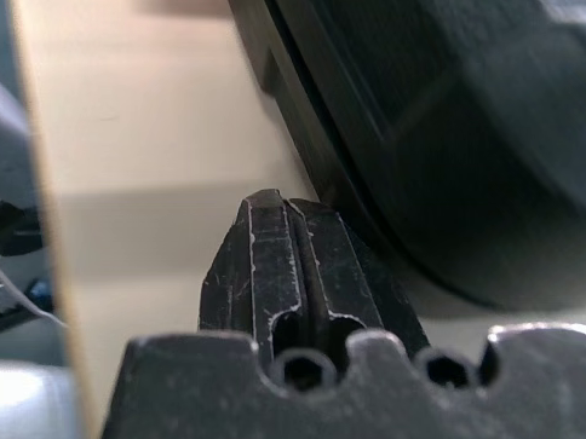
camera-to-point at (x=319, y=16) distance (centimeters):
8.8
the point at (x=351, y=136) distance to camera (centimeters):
8.4
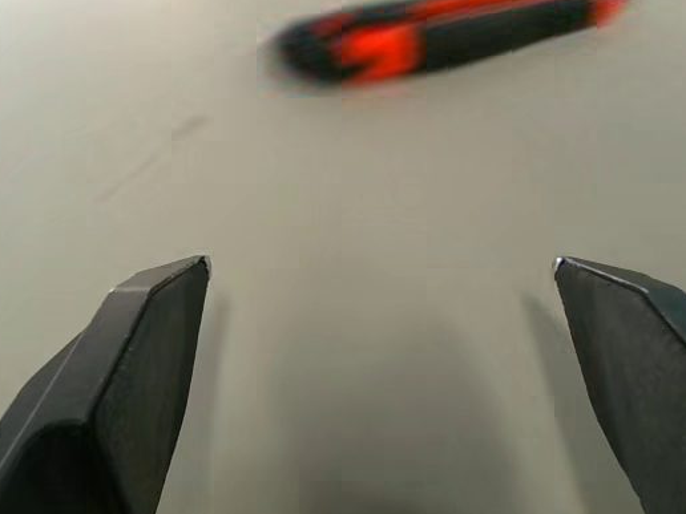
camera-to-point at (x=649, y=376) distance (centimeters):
7.3
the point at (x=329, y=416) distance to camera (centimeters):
10.4
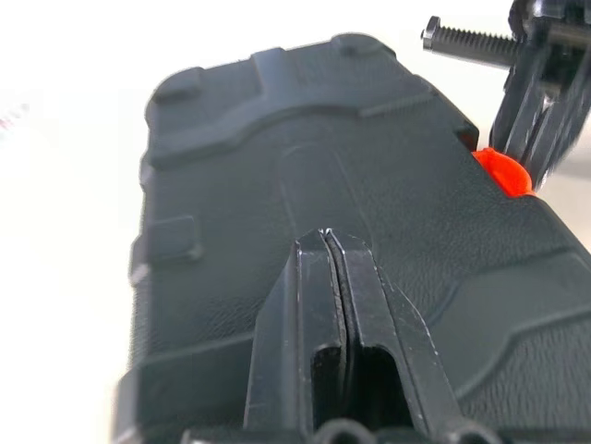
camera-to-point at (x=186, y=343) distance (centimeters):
9.8
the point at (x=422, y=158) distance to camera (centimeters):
13.4
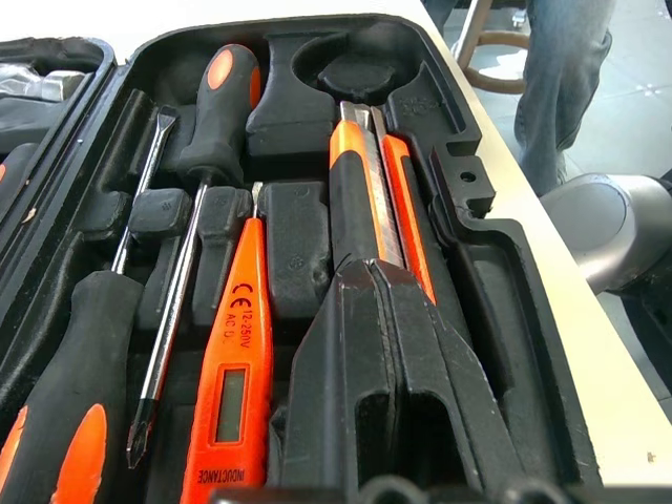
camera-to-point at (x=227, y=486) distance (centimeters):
8.8
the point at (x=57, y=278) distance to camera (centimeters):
12.4
